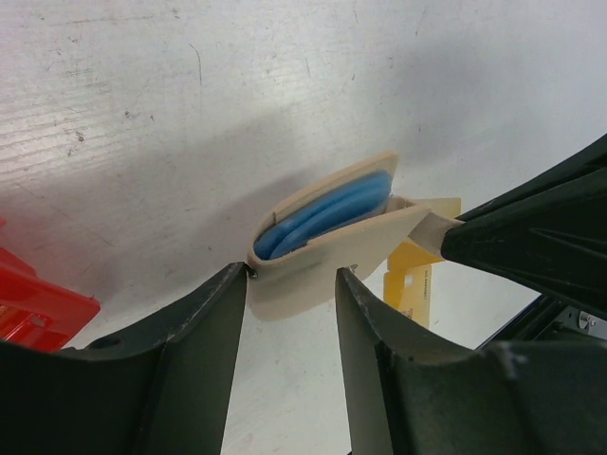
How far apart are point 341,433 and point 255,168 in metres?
0.208

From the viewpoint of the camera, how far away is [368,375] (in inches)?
2.93

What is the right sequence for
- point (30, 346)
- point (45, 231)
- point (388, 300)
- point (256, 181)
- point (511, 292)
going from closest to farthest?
point (30, 346)
point (45, 231)
point (256, 181)
point (388, 300)
point (511, 292)

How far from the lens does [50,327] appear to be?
0.447 ft

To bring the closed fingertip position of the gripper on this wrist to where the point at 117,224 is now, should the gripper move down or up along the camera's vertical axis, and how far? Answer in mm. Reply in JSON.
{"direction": "up", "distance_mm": 21}

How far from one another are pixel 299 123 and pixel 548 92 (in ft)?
0.996

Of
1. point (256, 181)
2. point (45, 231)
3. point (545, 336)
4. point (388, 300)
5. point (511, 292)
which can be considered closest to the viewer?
point (45, 231)

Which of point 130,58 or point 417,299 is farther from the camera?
point 417,299

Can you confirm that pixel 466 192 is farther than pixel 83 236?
Yes

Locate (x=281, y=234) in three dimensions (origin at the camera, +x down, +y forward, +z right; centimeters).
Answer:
(0.1, 14.1, -0.8)

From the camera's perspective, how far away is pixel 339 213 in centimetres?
14.7

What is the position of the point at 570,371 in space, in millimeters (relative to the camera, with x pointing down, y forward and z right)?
(12, 31, 23)

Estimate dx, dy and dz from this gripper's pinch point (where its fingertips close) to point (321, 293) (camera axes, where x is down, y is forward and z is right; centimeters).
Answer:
(1.3, 3.6, 1.5)

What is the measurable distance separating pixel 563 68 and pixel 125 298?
463mm

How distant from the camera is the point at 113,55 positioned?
0.173m

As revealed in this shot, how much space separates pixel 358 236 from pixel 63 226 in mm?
134

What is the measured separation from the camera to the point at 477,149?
326mm

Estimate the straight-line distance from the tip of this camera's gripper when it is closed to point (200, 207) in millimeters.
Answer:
79

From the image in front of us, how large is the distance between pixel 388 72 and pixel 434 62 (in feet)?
0.166

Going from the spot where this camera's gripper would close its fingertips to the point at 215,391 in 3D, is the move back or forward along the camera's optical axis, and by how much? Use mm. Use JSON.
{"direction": "back", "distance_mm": 45}

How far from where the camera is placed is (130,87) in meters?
0.178

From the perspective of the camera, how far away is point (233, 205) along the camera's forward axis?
8.39 inches

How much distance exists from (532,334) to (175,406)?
1.450ft

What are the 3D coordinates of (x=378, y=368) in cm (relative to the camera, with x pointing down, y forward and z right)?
(2.4, 6.4, 1.3)

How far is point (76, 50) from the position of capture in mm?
165

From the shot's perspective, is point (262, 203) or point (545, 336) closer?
point (262, 203)

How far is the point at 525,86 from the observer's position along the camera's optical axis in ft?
1.161
